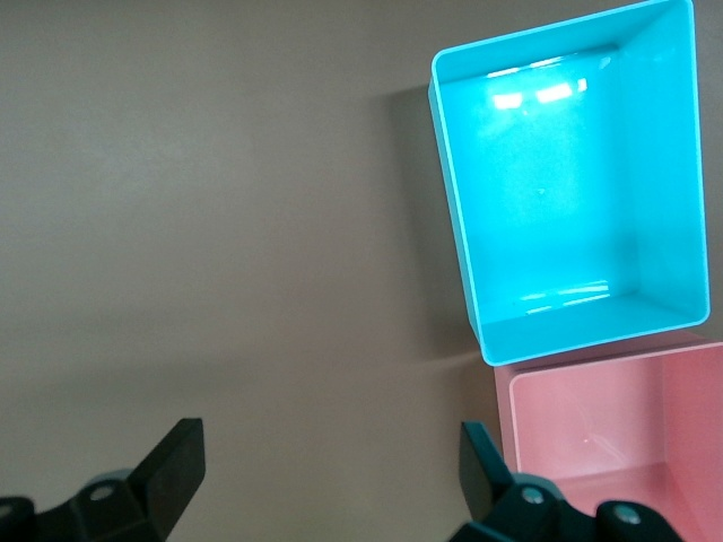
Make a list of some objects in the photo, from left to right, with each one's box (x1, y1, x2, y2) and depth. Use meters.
blue plastic bin: [429, 0, 709, 366]; 0.514 m
pink plastic bin: [495, 332, 723, 542]; 0.584 m

